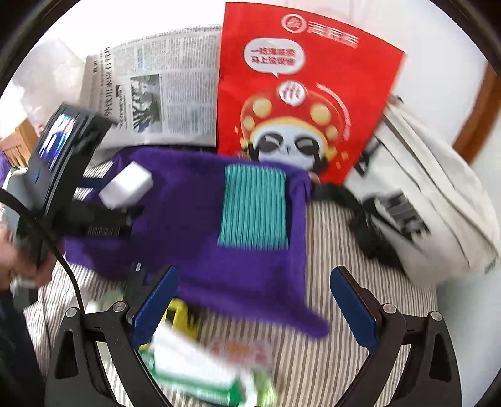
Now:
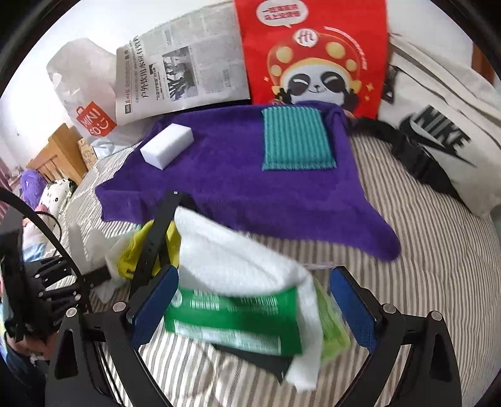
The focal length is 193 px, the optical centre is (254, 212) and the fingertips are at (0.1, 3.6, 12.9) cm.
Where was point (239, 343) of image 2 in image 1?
[200, 393]
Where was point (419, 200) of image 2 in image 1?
[361, 279]
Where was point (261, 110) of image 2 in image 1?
[225, 167]
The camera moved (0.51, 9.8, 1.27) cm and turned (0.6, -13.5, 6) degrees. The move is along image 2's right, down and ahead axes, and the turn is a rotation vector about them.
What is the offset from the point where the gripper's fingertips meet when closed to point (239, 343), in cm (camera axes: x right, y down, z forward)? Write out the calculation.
Same point in image 1: (200, 393)
Lens distortion: too large to triangulate
Depth ≈ 11.8 cm
Right of the camera ≈ -1.1 cm
Down from the camera ≈ 9.6 cm
Offset = (right, down, depth) − fingertips = (-1.1, 9.6, 11.8) − (0.1, 3.6, 12.9) = (-1.2, 6.0, -1.1) cm
Would closing now pinch that exact spot? no
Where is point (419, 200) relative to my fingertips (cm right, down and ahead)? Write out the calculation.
Same point in image 1: (361, 279)
Lens distortion: too large to triangulate
Depth ≈ 18.5 cm
Right of the camera ≈ 21.7 cm
Down from the camera ≈ -1.6 cm
Offset = (right, down, depth) − fingertips = (21.7, -1.6, 18.5) − (0.1, 3.6, 12.9) = (21.6, -5.2, 5.6) cm
Would closing now pinch that exact spot? no
